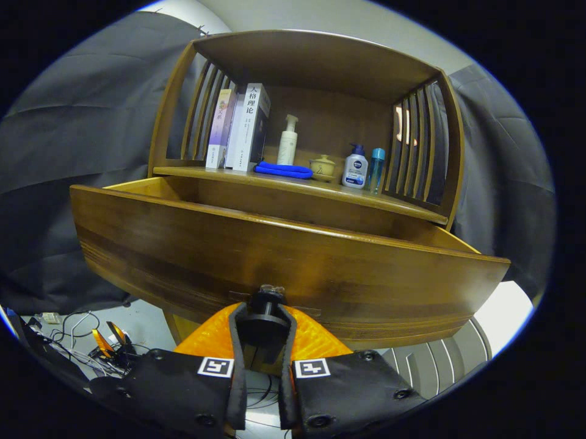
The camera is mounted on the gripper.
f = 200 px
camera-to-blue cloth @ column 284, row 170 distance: 45.1 centimetres
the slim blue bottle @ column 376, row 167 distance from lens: 50.1 centimetres
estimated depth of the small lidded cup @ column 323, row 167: 50.6 centimetres
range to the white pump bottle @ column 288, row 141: 48.6 centimetres
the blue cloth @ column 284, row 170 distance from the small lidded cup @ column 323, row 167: 11.7 centimetres
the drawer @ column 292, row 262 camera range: 13.0 centimetres
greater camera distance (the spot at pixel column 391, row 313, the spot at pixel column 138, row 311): the spot at pixel column 138, row 311
